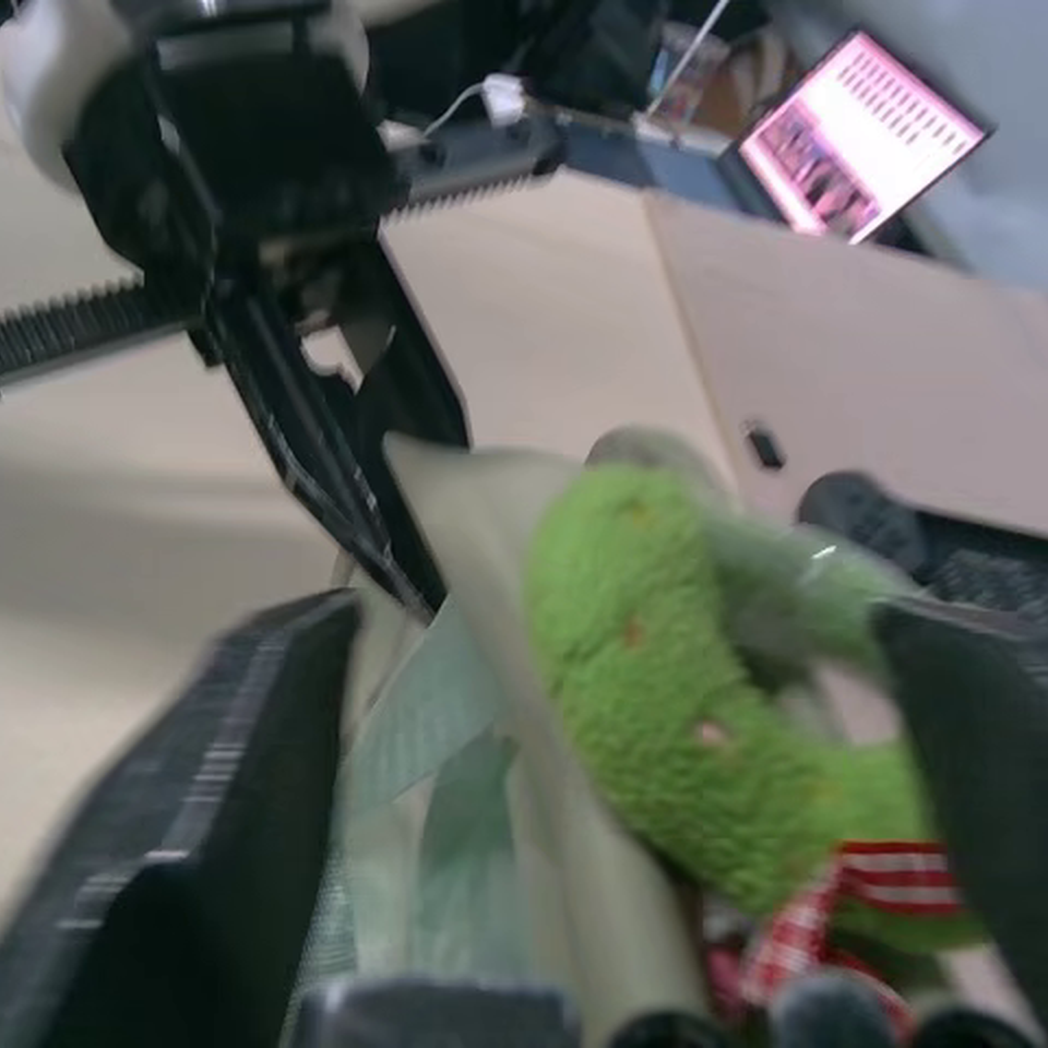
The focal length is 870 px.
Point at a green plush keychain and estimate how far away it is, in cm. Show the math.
Location: (662, 594)
Edge pixels: (710, 498), (746, 909)
Size in pixels = √((746 - 710)² + (909 - 498)²) = 413 px
True size ≈ 4.5 cm
Depth = focal length × true size / size in pixels = 870 × 4.5 / 413 = 9.5 cm
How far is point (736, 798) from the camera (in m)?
0.088
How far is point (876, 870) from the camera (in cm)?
8.8
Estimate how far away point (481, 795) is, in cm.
14.2
